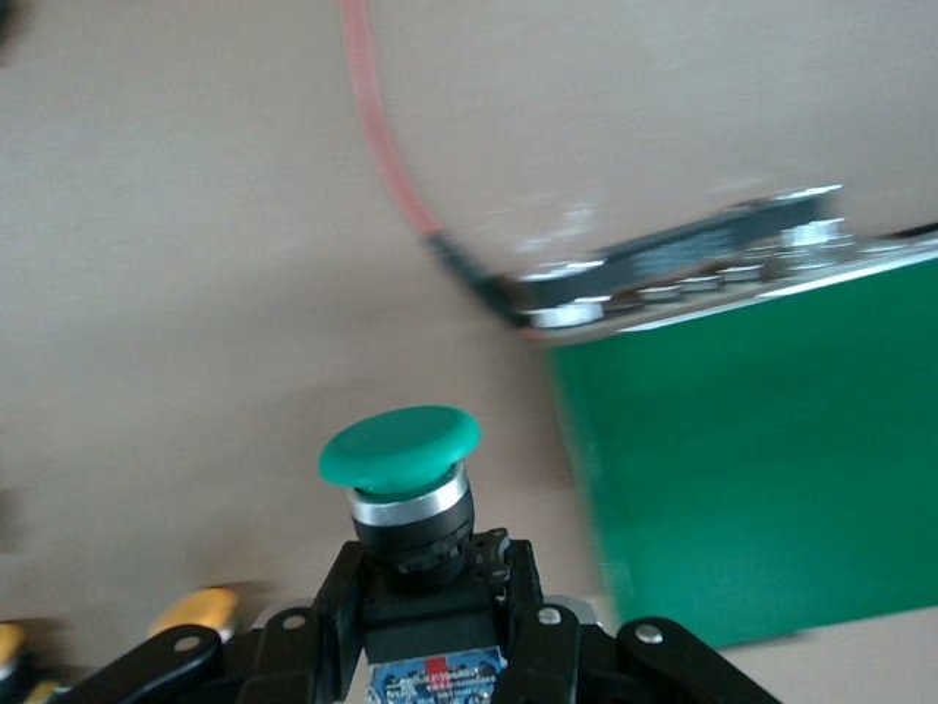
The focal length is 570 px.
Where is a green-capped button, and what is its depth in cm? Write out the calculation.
Pixel: (399, 451)
Opposite edges: (320, 472), (480, 431)
Size in the image = sqrt((480 - 320)^2 + (472 - 431)^2) = 165 px
True size: about 3.8 cm
Distance = focal length * true size / size in the image = 570 * 3.8 / 165 = 13.1 cm
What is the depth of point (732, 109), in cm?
24.0
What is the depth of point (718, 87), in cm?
23.7
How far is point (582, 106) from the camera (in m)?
0.240
